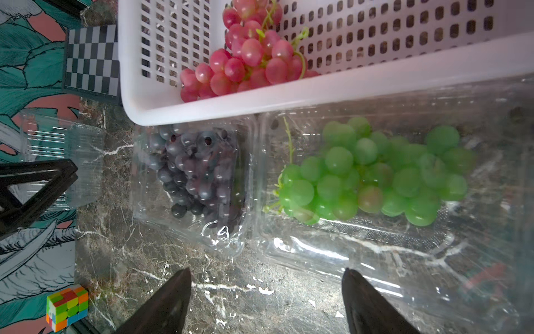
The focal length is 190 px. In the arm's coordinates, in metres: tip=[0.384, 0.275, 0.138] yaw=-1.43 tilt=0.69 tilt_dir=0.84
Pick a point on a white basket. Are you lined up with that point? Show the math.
White basket: at (171, 34)
Going straight down, the gripper lands at: (318, 227)
Error right in the image: about -0.151 m
Error up in the image: about 0.203 m
Image right, in the arm's axes = (cos(yaw), sin(yaw)) = (cos(-1.43), sin(-1.43)) = (0.140, -0.990)
Image up, in the arm's axes = (-sin(yaw), cos(yaw)) = (0.990, 0.140)
Move = error right * image right + error up * image up = -0.151 * (0.140, -0.990) + 0.203 * (0.990, 0.140) = (0.180, 0.178) m
Goal = tip + move = (0.384, 0.275) + (0.180, 0.178) = (0.564, 0.453) m
Distance to move = sqrt(0.180^2 + 0.178^2) = 0.253 m
Lined up (within 0.02 m)? 0.253 >= 0.02, so no
